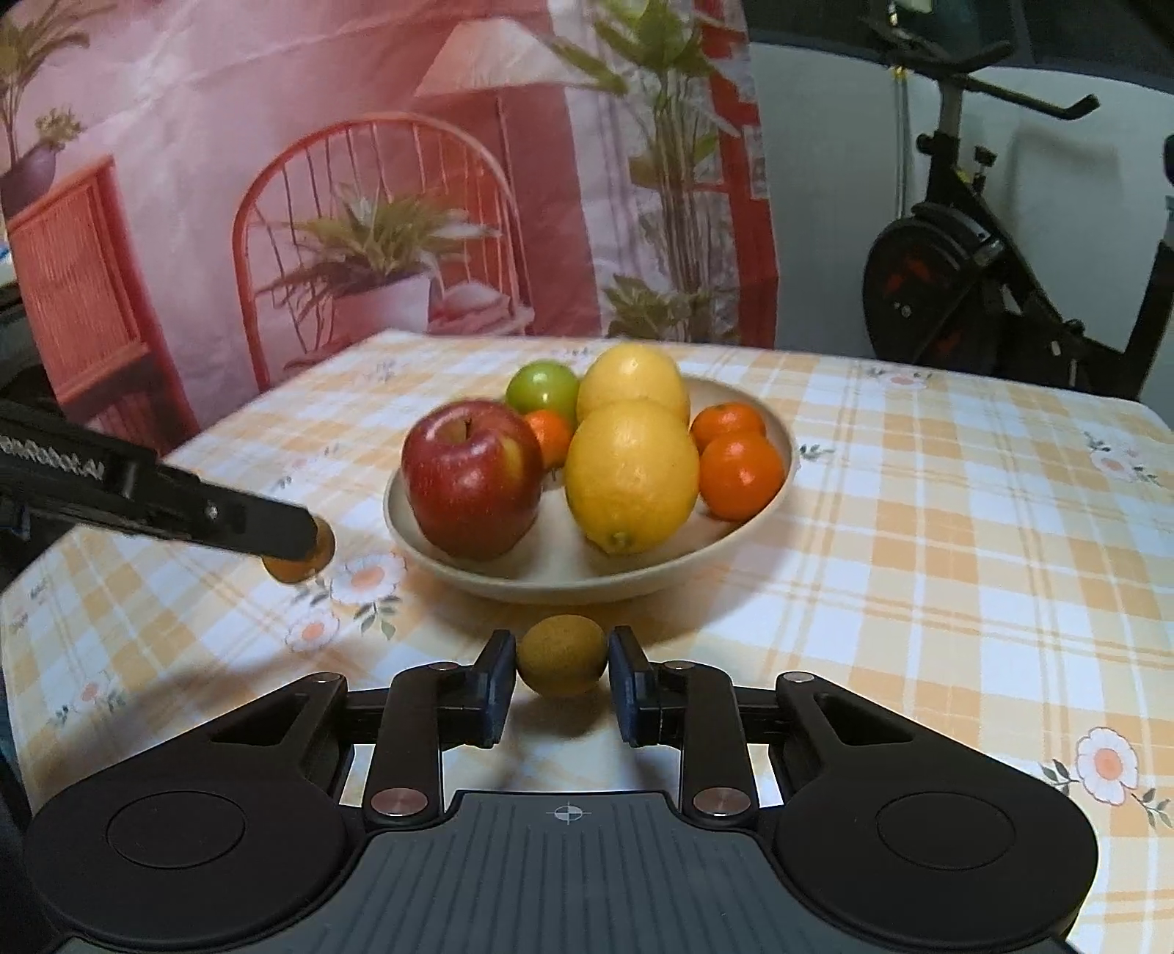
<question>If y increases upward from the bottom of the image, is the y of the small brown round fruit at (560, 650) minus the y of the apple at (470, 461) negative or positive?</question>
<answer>Negative</answer>
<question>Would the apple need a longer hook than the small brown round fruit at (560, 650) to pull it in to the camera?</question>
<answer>Yes</answer>
